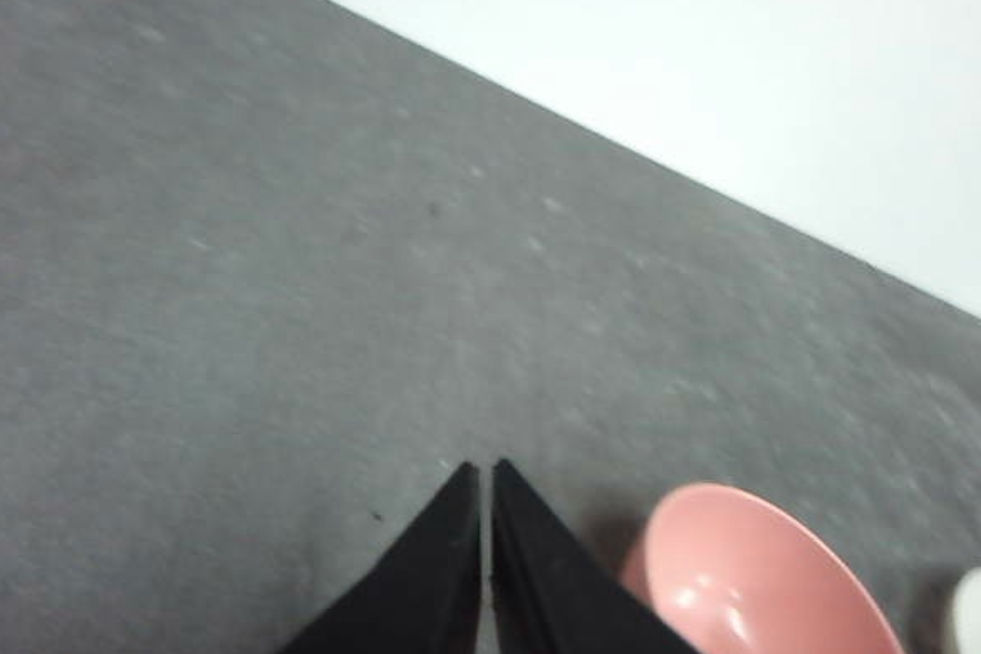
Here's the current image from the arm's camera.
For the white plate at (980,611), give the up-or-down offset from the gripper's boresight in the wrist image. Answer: 23.7 cm down.
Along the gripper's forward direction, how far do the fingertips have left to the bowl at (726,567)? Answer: Approximately 16.3 cm.
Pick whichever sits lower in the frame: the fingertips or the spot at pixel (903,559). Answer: The spot at pixel (903,559).
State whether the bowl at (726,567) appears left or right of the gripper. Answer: Right.
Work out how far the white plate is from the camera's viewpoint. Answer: Approximately 42.1 cm.
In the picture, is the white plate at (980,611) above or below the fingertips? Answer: Below.
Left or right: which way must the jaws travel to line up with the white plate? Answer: Right.
